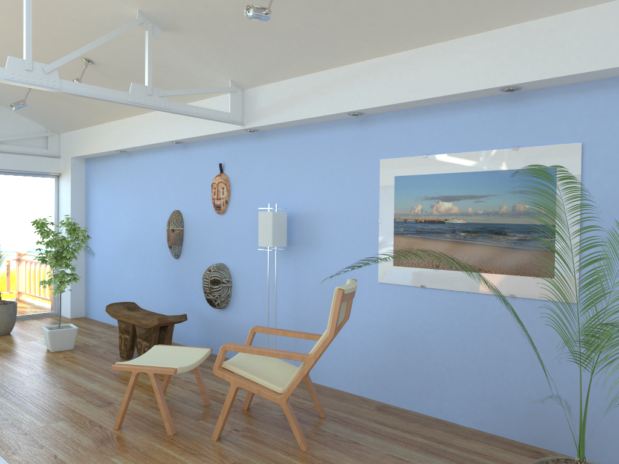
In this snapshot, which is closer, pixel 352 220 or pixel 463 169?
pixel 463 169

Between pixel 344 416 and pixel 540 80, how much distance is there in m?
2.52

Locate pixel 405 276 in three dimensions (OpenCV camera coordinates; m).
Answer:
(0.70, 0.33, 3.92)

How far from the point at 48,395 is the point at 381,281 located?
272 cm

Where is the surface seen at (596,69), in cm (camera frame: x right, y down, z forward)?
(154, -87, 288)

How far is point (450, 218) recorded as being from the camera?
145 inches

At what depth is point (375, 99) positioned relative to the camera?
386 cm

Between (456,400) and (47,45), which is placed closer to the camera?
(456,400)

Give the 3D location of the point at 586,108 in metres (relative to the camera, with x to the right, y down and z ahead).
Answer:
(1.60, -0.71, 3.10)

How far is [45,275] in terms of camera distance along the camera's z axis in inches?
294

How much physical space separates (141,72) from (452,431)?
160 inches

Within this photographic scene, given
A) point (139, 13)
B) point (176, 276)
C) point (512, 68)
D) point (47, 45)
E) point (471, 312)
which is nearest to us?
point (512, 68)

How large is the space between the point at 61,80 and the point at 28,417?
7.61ft

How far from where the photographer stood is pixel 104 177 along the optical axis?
7064 mm

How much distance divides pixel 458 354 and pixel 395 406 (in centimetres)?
69

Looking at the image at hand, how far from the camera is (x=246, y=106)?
15.8 feet

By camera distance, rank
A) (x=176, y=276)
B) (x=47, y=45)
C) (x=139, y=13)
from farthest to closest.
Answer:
(x=176, y=276) → (x=47, y=45) → (x=139, y=13)

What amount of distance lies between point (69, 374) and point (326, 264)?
2467mm

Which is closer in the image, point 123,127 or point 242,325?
point 242,325

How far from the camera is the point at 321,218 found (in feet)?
14.7

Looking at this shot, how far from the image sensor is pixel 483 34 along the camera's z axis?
331 centimetres

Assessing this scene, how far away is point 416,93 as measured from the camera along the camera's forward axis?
3628 mm

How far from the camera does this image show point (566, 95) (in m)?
3.17
